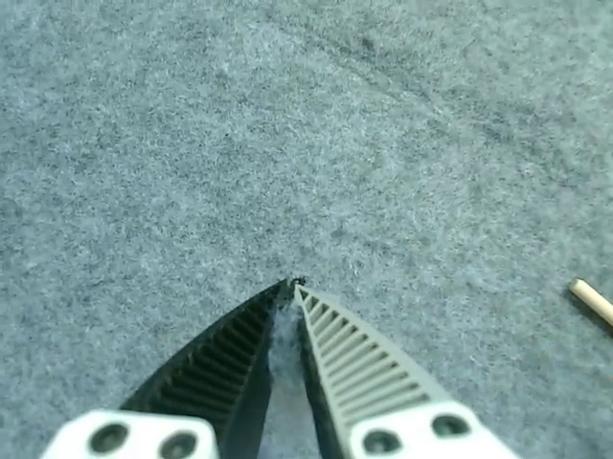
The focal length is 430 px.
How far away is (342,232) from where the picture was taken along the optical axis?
0.167 meters

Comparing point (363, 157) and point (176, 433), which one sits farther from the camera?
point (363, 157)

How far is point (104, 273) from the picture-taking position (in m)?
0.171

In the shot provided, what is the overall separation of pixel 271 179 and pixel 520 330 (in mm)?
110

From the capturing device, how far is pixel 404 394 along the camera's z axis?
0.086m

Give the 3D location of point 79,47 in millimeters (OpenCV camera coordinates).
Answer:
(-97, -78, 186)

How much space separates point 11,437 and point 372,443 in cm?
15.8

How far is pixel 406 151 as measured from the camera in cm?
17.1

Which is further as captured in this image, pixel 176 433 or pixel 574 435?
pixel 574 435

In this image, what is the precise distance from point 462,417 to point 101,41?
195 mm

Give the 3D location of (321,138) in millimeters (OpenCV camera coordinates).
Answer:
(6, -37, 174)

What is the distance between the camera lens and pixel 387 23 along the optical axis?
17.9cm

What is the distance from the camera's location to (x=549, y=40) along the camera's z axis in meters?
0.174

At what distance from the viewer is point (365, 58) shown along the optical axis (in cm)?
17.8

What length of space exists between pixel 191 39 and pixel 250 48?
2.6 cm

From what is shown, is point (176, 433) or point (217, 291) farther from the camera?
point (217, 291)

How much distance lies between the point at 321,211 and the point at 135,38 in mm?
110

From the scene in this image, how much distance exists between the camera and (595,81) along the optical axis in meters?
0.171

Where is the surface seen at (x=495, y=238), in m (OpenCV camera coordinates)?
(0.072, 0.004, 0.164)

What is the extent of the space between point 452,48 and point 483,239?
0.079m

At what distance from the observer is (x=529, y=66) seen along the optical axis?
173 mm
